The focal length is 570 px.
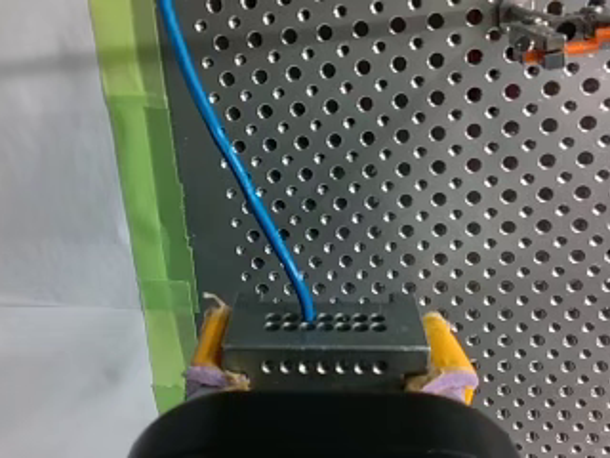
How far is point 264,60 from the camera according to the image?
333 mm

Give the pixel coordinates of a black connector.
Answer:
[323,344]

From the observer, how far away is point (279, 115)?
34.4 centimetres

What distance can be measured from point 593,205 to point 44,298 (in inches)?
15.23

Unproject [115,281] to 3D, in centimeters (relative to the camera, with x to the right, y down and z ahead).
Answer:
(-13.6, 3.8, 41.6)

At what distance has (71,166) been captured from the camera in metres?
0.389

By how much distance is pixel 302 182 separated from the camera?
35.7 centimetres

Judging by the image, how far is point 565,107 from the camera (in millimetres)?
316

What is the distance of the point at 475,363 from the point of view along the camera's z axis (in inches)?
15.30

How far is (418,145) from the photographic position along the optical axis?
33.5 centimetres

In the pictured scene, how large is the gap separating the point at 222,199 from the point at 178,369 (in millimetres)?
145

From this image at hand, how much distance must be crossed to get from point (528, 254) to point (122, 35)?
0.903 feet

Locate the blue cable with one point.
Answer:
(237,172)

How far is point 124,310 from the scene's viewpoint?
16.68 inches

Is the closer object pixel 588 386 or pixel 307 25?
pixel 307 25

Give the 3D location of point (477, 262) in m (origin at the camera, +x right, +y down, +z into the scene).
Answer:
(0.108, 0.021, 0.357)

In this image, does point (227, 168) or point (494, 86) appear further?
point (227, 168)

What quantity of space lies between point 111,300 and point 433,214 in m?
0.241

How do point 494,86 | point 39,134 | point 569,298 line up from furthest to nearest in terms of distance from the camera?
1. point 39,134
2. point 569,298
3. point 494,86
